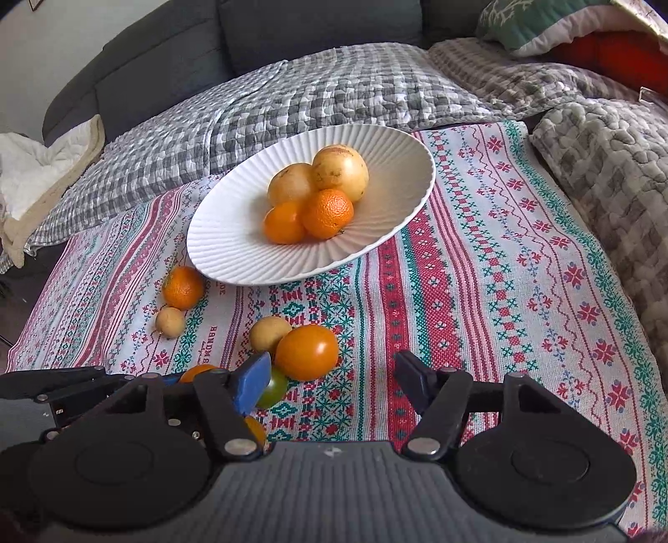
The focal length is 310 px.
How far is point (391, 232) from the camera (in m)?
0.175
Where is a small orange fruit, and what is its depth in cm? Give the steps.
Position in the image: (328, 211)
Opposite edges: (305, 228), (349, 198)
Apparent size = sqrt((349 - 305)**2 + (228 - 198)**2) = 53 px
Physical size ~ 3.8 cm
Depth = focal length * physical size / apparent size = 310 * 3.8 / 53 = 22.2 cm
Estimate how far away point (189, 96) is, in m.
0.754
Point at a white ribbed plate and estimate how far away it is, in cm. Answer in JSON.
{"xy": [228, 247], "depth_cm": 24.4}
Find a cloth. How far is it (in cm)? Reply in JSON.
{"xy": [495, 281], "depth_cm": 17.3}
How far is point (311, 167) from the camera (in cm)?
24.3
